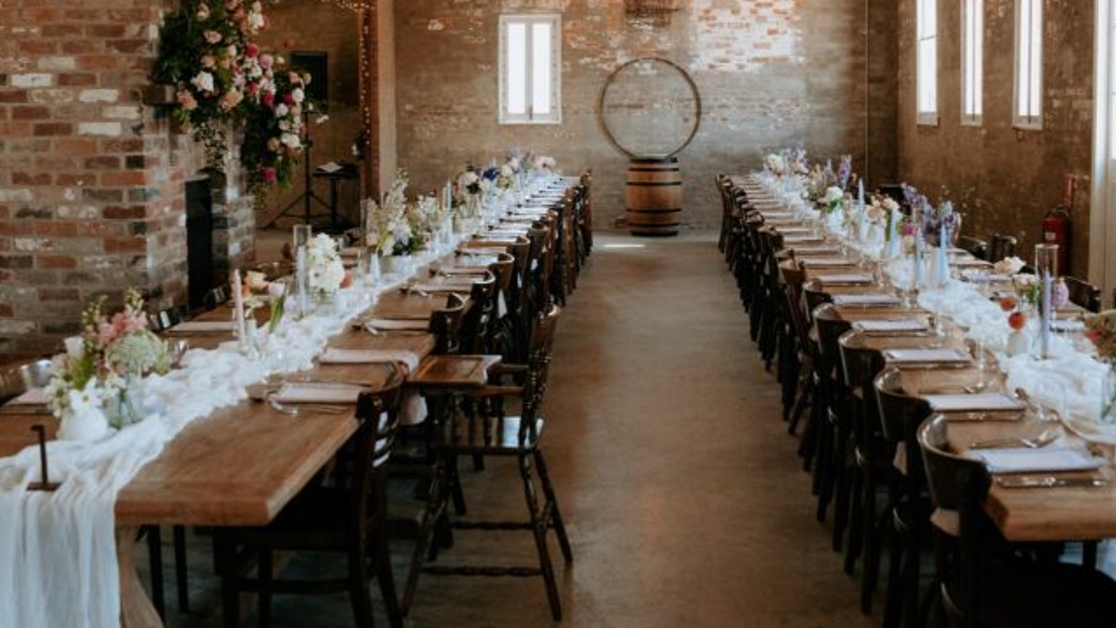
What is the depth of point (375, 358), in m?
4.098
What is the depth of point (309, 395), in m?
3.545
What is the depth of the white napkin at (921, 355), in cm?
413.3
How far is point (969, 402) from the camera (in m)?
3.506
